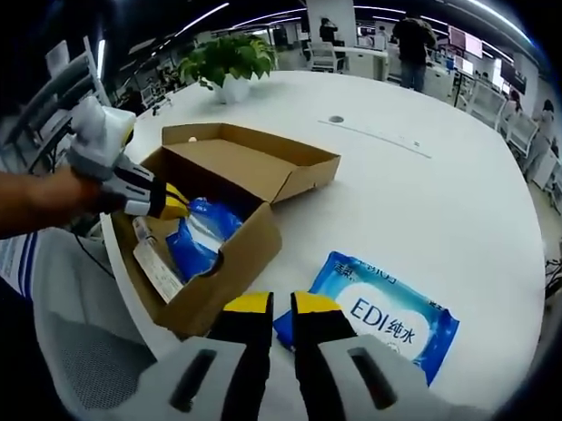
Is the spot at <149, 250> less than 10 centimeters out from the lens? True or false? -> false
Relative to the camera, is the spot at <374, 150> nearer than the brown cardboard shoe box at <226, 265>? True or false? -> false
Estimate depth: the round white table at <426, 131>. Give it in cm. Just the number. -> 37.5
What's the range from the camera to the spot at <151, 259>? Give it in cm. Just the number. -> 18.1
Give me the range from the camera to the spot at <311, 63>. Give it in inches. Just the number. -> 101.2
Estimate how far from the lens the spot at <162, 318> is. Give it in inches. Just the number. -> 4.6
